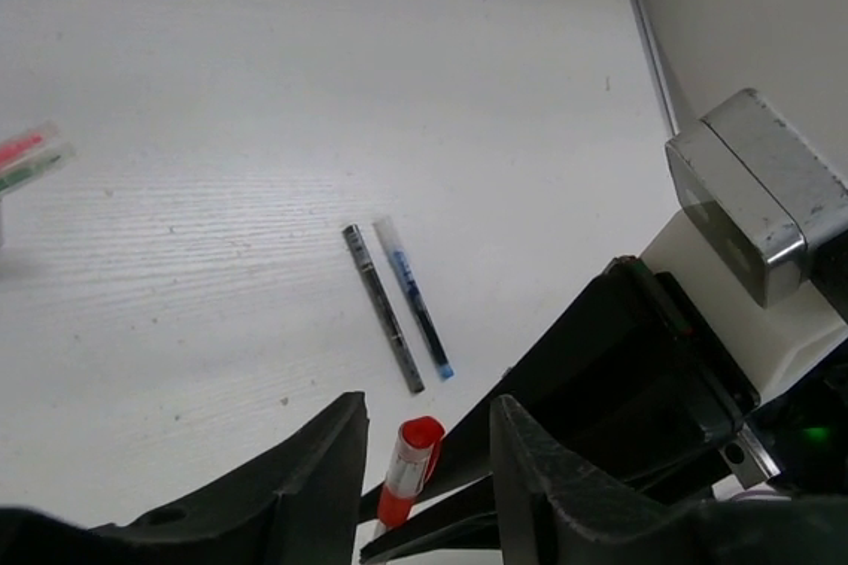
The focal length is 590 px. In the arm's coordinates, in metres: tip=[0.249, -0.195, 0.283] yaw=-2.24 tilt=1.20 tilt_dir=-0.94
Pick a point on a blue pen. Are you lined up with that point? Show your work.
Blue pen: at (388, 236)
Where the gripper would land if lowered vertically: (196, 448)
Gap right in the picture: about 0.131 m
Gap up in the picture: about 0.173 m
Picture right, in the arm's axes = (cos(yaw), sin(yaw)) = (cos(-2.24), sin(-2.24)) = (-0.620, -0.784)
Picture up, in the arm's axes = (-sin(yaw), cos(yaw)) = (0.784, -0.620)
Move = gap right * picture right + gap up * picture up = 0.131 * (-0.620, -0.784) + 0.173 * (0.784, -0.620) = (0.054, -0.210) m
Target = tip + move = (0.249, -0.195) + (0.054, -0.210) = (0.303, -0.405) m
Length of the move = sqrt(0.054^2 + (-0.210)^2) = 0.217 m
Lined up (within 0.02 m)? 0.217 >= 0.02, so no
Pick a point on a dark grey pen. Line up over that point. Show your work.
Dark grey pen: at (353, 239)
Where the gripper would land if lowered vertically: (196, 448)
Gap right in the picture: about 0.099 m
Gap up in the picture: about 0.162 m
Picture right, in the arm's axes = (cos(yaw), sin(yaw)) = (cos(-2.24), sin(-2.24)) = (-0.620, -0.784)
Picture up, in the arm's axes = (-sin(yaw), cos(yaw)) = (0.784, -0.620)
Move = gap right * picture right + gap up * picture up = 0.099 * (-0.620, -0.784) + 0.162 * (0.784, -0.620) = (0.066, -0.178) m
Target = tip + move = (0.249, -0.195) + (0.066, -0.178) = (0.315, -0.373) m
Length of the move = sqrt(0.066^2 + (-0.178)^2) = 0.190 m
Lined up to begin with (within 0.02 m)? 0.190 >= 0.02, so no
